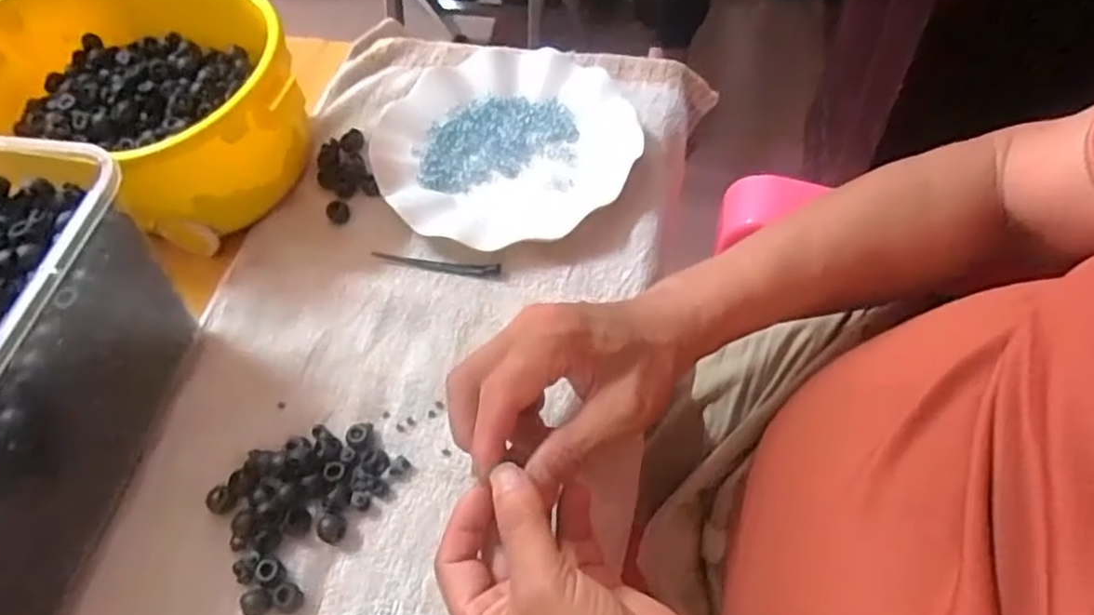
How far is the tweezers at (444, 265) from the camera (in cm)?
48.1
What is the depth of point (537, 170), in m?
0.512
